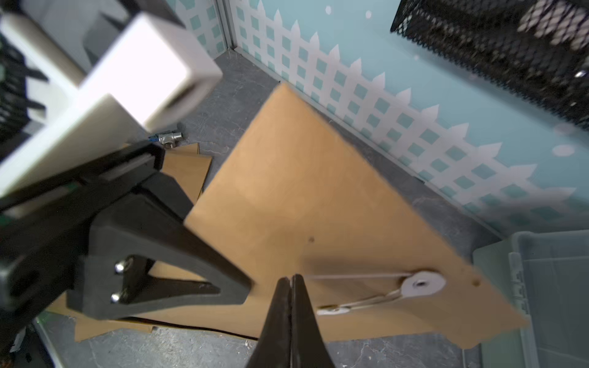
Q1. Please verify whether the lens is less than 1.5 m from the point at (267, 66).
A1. yes

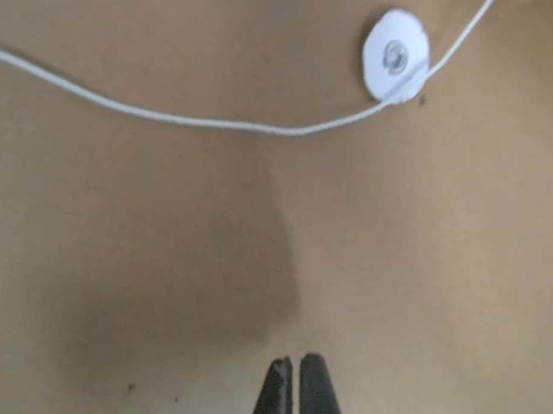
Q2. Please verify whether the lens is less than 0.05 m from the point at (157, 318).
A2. no

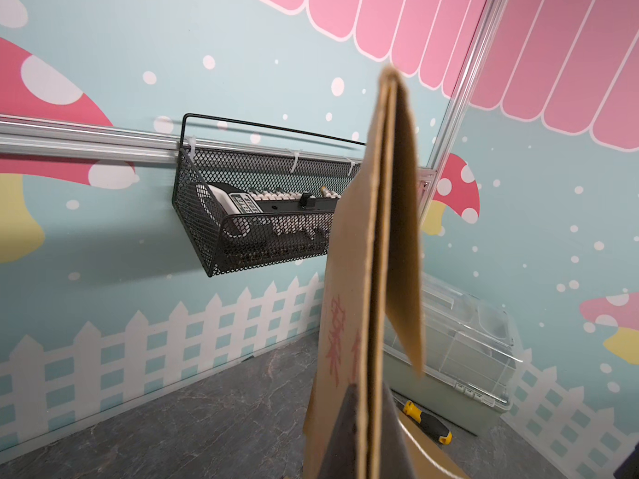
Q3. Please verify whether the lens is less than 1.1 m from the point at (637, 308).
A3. yes

